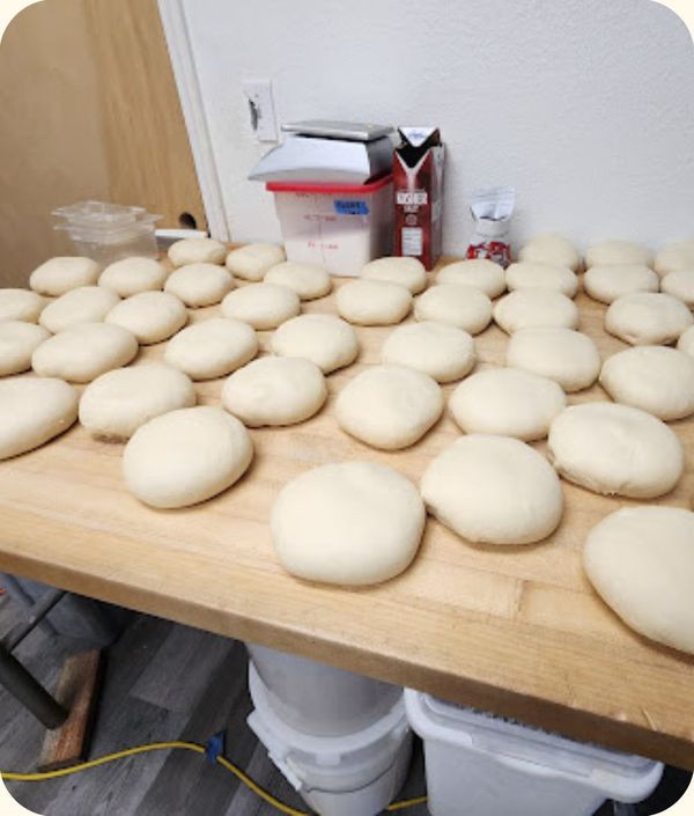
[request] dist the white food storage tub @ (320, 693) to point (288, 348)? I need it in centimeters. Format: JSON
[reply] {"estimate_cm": 63}
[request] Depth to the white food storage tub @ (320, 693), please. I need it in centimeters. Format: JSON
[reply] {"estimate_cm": 127}
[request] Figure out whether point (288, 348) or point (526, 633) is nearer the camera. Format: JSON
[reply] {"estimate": "point (526, 633)"}
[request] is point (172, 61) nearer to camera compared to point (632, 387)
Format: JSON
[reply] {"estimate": false}
